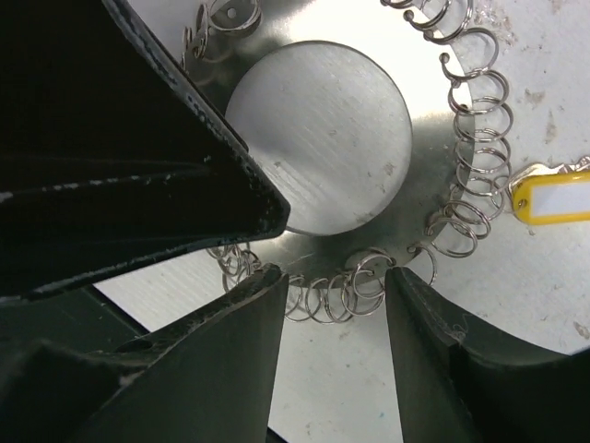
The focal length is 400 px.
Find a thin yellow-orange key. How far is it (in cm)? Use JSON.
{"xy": [576, 196], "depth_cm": 17.5}
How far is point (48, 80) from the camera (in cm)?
7.1
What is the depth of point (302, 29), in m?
0.172
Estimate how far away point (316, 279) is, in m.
0.199
